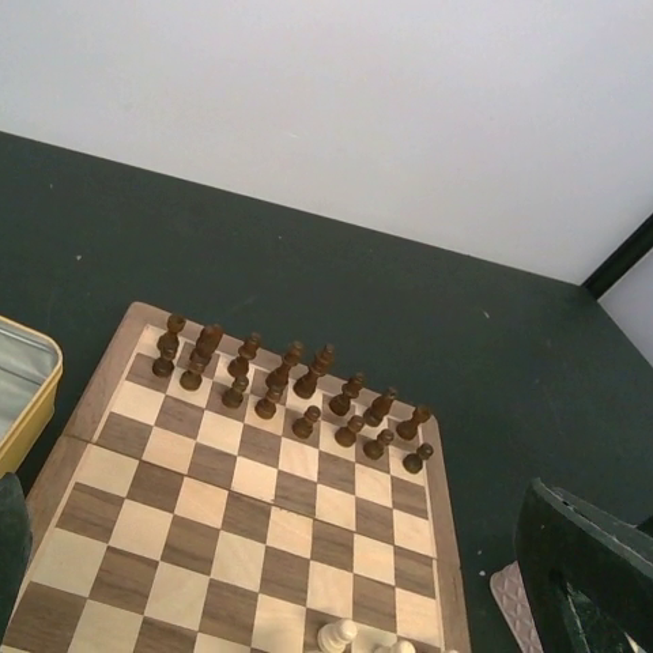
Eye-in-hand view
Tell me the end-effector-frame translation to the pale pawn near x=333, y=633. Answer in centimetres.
Right: 3.4 centimetres; down: 21.5 centimetres; forward: 12.6 centimetres
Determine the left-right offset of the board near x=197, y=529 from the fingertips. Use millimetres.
Left: 47 millimetres
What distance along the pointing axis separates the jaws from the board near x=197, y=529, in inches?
6.6 inches
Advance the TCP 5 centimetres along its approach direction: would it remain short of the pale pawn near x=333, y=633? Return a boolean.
True
